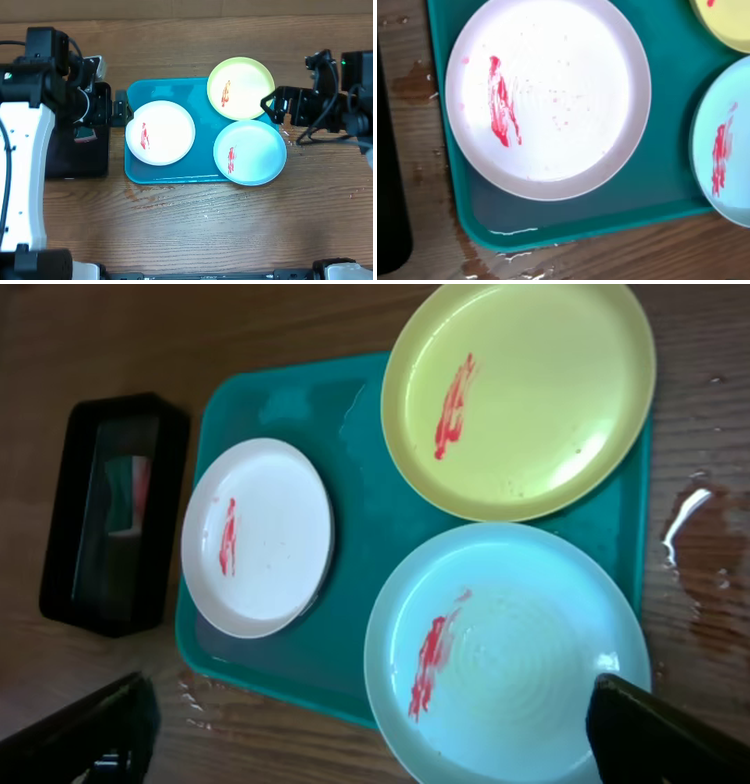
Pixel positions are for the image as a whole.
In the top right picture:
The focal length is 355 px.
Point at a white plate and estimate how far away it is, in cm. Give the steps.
Pixel: (548, 89)
Endpoints: (445, 91), (650, 91)
Apparent size = 650 - 445 = 205 px
True size ~ 18.5 cm
Depth = focal length * true size / apparent size = 355 * 18.5 / 205 = 32.0 cm
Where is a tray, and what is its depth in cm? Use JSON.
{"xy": [477, 217], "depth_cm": 32.6}
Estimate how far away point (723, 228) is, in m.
0.420
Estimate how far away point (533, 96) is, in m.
0.319
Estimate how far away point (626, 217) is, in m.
0.369
